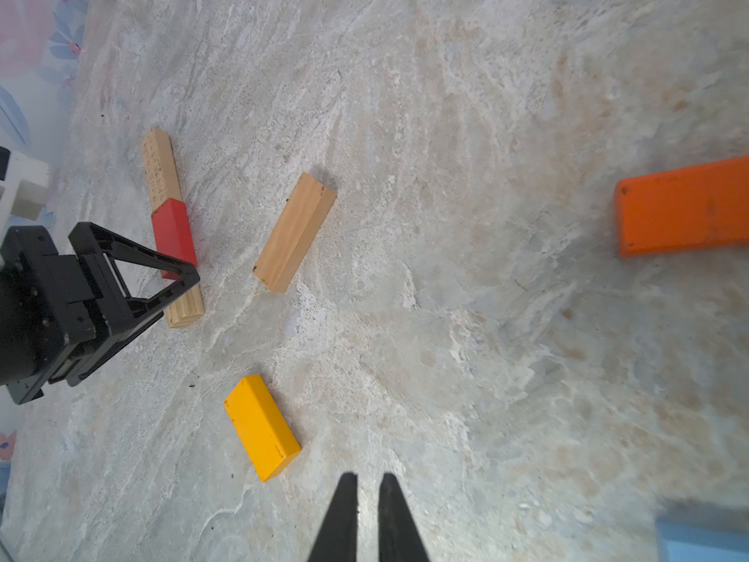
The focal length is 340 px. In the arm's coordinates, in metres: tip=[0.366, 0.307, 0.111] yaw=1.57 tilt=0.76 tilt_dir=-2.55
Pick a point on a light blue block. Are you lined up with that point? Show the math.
Light blue block: at (718, 561)
Where the gripper would land, going straight down: (458, 427)
Error right in the picture: about 0.096 m
Error up in the picture: about -0.032 m
Picture right, in the arm's axes = (cos(yaw), sin(yaw)) = (cos(1.57), sin(1.57)) = (0.001, 1.000)
Picture up, in the arm's axes = (-sin(yaw), cos(yaw)) = (-1.000, 0.001)
Move = error right * picture right + error up * picture up = 0.096 * (0.001, 1.000) + (-0.032) * (-1.000, 0.001) = (0.032, 0.096) m
New position = tip + move = (0.366, 0.307) + (0.032, 0.096) = (0.398, 0.403) m
Length of the move = sqrt(0.032^2 + 0.096^2) = 0.101 m
Lined up (within 0.02 m)? 0.101 >= 0.02, so no
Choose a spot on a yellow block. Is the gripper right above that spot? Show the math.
Yellow block: at (263, 426)
Where the gripper would land, going straight down: (458, 427)
Error right in the picture: about -0.125 m
Error up in the picture: about -0.008 m
Picture right, in the arm's axes = (cos(yaw), sin(yaw)) = (cos(1.57), sin(1.57)) = (0.001, 1.000)
Picture up, in the arm's axes = (-sin(yaw), cos(yaw)) = (-1.000, 0.001)
Move = error right * picture right + error up * picture up = -0.125 * (0.001, 1.000) + (-0.008) * (-1.000, 0.001) = (0.008, -0.125) m
New position = tip + move = (0.366, 0.307) + (0.008, -0.125) = (0.374, 0.182) m
Length of the move = sqrt(0.008^2 + (-0.125)^2) = 0.125 m
Lined up (within 0.02 m)? 0.125 >= 0.02, so no
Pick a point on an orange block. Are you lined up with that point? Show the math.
Orange block: at (733, 198)
Where the gripper would land, going straight down: (458, 427)
Error right in the picture: about 0.112 m
Error up in the picture: about 0.091 m
Picture right, in the arm's axes = (cos(yaw), sin(yaw)) = (cos(1.57), sin(1.57)) = (0.001, 1.000)
Picture up, in the arm's axes = (-sin(yaw), cos(yaw)) = (-1.000, 0.001)
Move = error right * picture right + error up * picture up = 0.112 * (0.001, 1.000) + 0.091 * (-1.000, 0.001) = (-0.091, 0.112) m
New position = tip + move = (0.366, 0.307) + (-0.091, 0.112) = (0.275, 0.419) m
Length of the move = sqrt((-0.091)^2 + 0.112^2) = 0.144 m
Lined up (within 0.02 m)? 0.144 >= 0.02, so no
